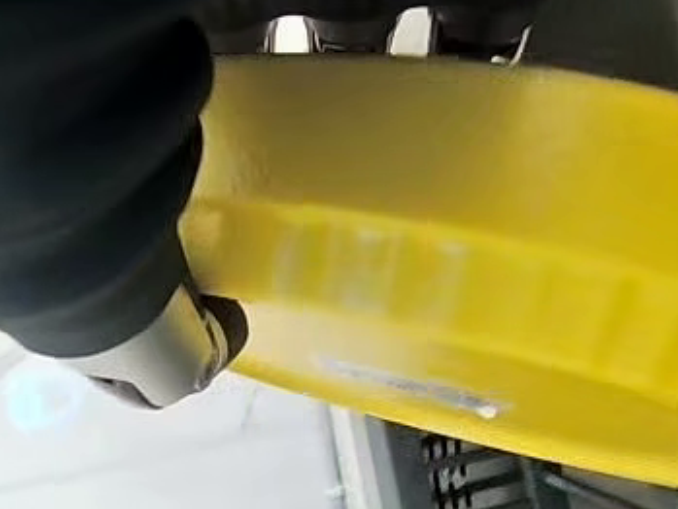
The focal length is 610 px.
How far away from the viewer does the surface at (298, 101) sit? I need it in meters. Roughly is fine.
0.10
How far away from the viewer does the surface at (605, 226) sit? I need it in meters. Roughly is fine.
0.09
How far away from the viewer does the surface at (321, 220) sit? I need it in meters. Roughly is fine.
0.10
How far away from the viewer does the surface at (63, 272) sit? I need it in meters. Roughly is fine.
0.06
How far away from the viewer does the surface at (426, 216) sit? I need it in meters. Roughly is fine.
0.10
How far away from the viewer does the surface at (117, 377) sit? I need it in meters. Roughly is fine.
0.10
